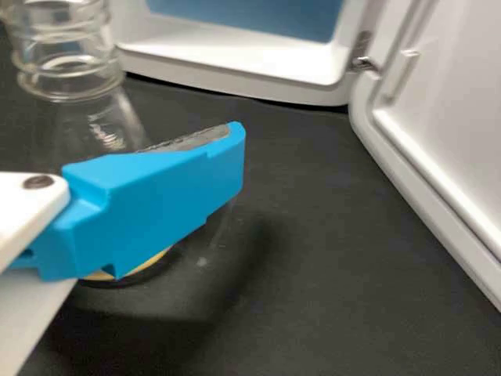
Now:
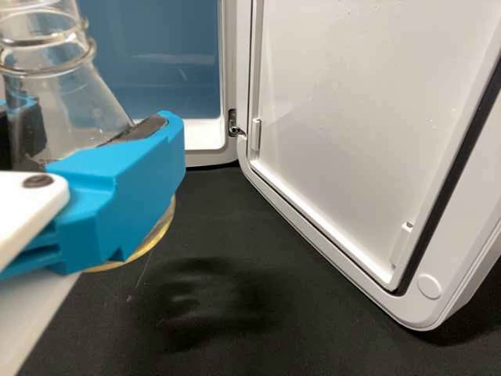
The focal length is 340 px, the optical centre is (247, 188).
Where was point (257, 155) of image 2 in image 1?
[390, 104]
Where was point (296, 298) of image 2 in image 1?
[422, 317]
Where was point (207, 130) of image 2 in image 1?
[312, 56]
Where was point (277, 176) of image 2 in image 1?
[414, 139]
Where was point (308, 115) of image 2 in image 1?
out of view
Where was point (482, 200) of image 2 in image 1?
out of view
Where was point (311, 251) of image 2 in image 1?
[442, 252]
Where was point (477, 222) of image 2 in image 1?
out of view
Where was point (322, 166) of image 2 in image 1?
out of view
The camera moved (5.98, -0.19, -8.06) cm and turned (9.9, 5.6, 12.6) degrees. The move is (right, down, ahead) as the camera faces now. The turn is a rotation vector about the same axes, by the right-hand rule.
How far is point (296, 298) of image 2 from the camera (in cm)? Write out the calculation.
Match in image 1: (422, 317)
Lens distortion: small
With the camera's turn undone = (422, 317) rotated by (-9.9, -5.6, -12.6) degrees = (423, 340)
Parallax in x = 423 - 296 = 127 px
Pixels from centre = 423 - 247 = 176 px
Depth = (focal length * move right - pixels from centre * move ahead) / parallax = (340 * 5.98 - 176 * (-8.06)) / 127 = (2033.2 - (-1418.56)) / 127 = 3451.76 / 127 = 27.2 cm
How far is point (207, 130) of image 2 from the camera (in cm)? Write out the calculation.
Match in image 1: (312, 56)
Lens distortion: small
With the camera's turn undone = (312, 56) rotated by (-9.9, -5.6, -12.6) degrees = (254, 114)
Parallax in x = 254 - 207 = 47 px
Pixels from centre = 254 - 247 = 7 px
Depth = (focal length * move right - pixels from centre * move ahead) / parallax = (340 * 5.98 - 7 * (-8.06)) / 47 = (2033.2 - (-56.42)) / 47 = 2089.62 / 47 = 44.5 cm
